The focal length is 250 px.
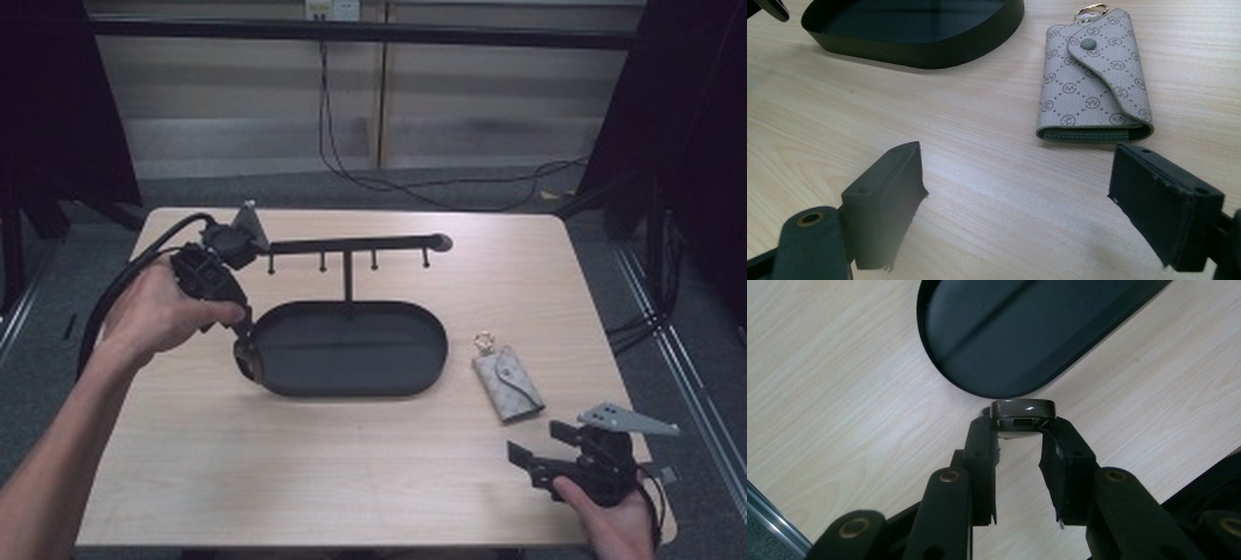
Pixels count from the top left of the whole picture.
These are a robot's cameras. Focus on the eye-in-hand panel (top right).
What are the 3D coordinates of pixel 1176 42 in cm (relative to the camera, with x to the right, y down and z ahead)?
(13.9, -7.4, 19.1)

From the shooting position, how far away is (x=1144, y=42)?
0.650 ft

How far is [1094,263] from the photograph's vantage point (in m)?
0.125

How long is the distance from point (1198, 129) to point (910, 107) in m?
0.206

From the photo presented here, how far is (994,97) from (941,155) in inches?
2.47

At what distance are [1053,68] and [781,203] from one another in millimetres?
228

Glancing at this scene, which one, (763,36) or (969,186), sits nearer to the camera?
(969,186)

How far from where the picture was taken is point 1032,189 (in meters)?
0.153

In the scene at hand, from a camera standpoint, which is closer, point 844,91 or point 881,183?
point 881,183

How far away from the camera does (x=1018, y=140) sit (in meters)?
0.175

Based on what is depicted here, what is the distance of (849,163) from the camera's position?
7.83 inches

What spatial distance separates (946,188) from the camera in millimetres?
167

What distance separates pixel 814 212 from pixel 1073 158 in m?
0.134

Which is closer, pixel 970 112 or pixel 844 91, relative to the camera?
pixel 970 112

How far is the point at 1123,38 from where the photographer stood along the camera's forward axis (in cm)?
17.2

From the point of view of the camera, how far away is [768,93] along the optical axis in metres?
0.289

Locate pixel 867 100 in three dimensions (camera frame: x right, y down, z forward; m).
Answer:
(-0.119, -0.036, 0.238)
